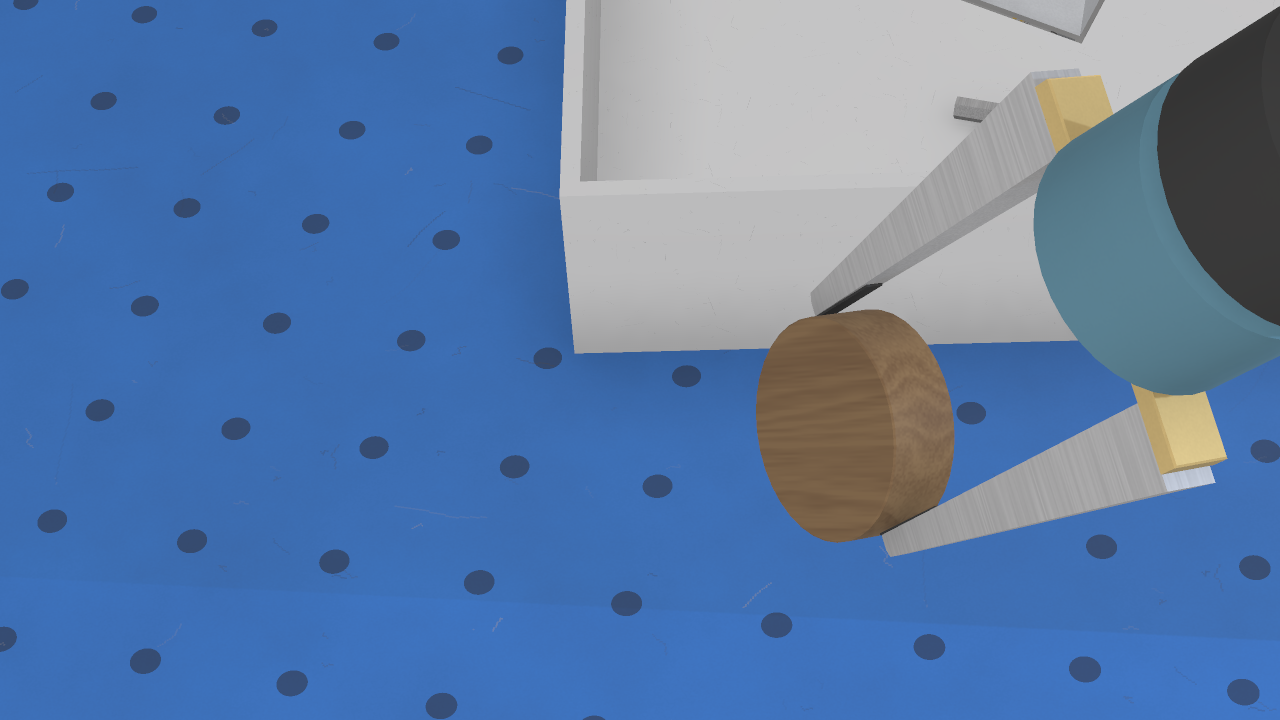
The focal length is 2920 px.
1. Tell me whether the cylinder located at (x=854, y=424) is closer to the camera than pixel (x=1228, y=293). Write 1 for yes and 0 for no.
0
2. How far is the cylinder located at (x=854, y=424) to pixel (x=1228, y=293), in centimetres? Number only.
16.2
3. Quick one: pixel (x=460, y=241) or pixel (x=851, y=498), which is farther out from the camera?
pixel (x=460, y=241)
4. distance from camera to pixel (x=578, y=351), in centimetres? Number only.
97.6
